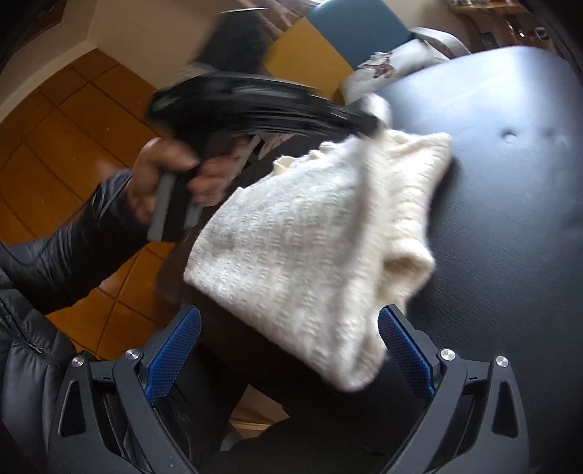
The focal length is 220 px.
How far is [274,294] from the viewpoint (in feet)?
0.650

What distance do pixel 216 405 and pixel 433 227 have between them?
0.448 meters

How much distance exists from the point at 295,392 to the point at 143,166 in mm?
218

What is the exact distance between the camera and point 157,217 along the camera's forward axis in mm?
158

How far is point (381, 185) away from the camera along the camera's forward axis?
0.492ft

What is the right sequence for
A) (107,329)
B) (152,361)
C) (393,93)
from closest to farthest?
(152,361) → (393,93) → (107,329)

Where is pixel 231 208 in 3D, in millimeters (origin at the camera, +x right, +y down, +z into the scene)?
(-101, -64, 400)

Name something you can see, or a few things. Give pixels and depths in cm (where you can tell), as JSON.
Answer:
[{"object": "orange wood floor", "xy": [73, 127]}, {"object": "sweater", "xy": [310, 237], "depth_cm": 19.4}]

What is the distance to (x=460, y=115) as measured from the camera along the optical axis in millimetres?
160

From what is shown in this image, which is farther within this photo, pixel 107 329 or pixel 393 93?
pixel 107 329

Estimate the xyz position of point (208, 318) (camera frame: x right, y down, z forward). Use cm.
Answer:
(-13.1, 12.4, 34.3)

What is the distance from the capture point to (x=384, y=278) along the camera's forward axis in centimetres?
13.8

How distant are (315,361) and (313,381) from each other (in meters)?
0.033

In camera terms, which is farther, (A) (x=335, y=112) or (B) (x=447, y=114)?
(B) (x=447, y=114)

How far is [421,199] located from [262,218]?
0.184 metres

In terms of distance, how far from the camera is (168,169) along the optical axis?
0.469 feet

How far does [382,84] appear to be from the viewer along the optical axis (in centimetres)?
62.5

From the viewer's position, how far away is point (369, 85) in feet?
2.183
